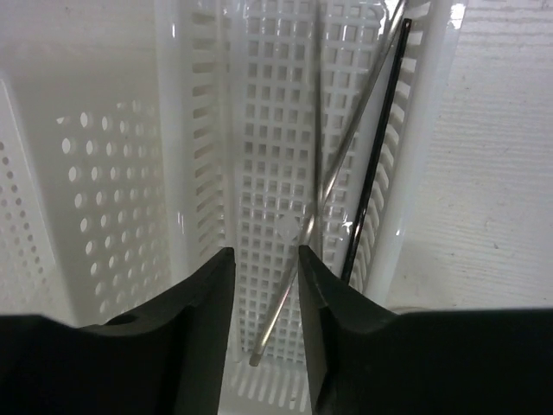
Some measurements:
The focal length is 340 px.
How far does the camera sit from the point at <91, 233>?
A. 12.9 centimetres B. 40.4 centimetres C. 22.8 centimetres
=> C.
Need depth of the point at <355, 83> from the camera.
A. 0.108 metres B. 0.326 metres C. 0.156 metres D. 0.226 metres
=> C.
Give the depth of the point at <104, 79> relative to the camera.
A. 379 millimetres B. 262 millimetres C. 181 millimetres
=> C.
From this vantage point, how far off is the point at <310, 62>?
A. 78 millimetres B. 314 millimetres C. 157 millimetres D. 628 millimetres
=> C.
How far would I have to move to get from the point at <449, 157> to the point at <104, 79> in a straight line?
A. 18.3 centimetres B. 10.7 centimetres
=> A.
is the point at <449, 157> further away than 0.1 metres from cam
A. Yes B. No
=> A.
